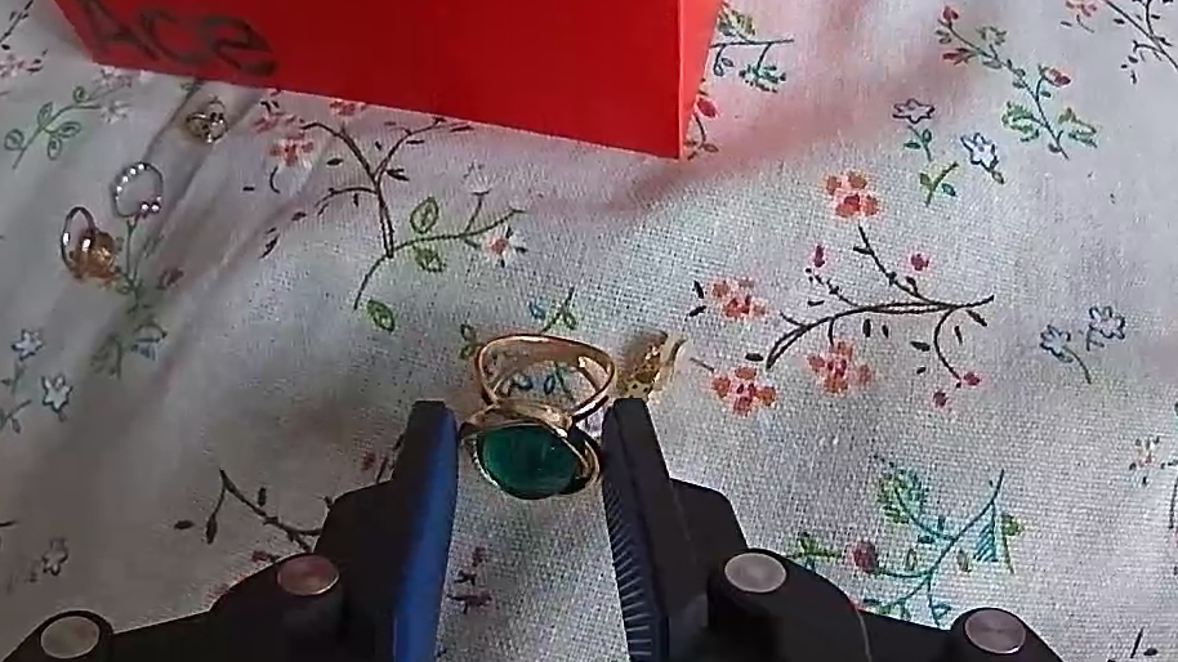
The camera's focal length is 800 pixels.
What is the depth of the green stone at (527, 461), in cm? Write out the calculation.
Real size ≈ 1.7 cm
Edges: (477, 461), (579, 461)
Size in pixels = 579 − 477 = 102 px
Depth = focal length × real size / size in pixels = 800 × 1.7 / 102 = 13.3 cm
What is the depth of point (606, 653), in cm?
11.3
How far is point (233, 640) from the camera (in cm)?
6.5
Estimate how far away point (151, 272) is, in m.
0.169
